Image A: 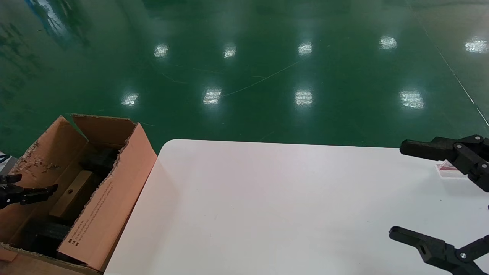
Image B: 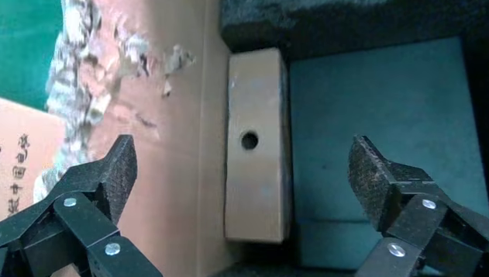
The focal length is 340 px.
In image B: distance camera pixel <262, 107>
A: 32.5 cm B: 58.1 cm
A
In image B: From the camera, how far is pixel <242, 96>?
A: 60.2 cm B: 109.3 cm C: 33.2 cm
C
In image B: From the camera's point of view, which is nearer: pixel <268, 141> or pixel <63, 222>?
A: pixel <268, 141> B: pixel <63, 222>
B
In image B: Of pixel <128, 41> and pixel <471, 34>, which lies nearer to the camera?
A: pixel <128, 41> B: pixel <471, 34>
A
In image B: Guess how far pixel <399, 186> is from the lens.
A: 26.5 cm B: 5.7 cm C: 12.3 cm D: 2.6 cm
C
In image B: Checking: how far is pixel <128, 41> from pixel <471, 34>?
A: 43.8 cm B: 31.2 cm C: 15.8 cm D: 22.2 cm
B
